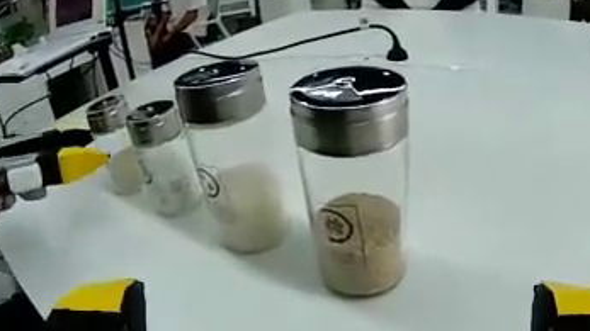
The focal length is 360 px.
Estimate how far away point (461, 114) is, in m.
0.396
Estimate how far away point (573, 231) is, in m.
0.209
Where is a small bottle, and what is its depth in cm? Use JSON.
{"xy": [155, 126], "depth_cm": 24.0}
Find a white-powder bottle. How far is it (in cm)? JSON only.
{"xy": [223, 94], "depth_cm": 18.6}
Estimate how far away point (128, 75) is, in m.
1.859
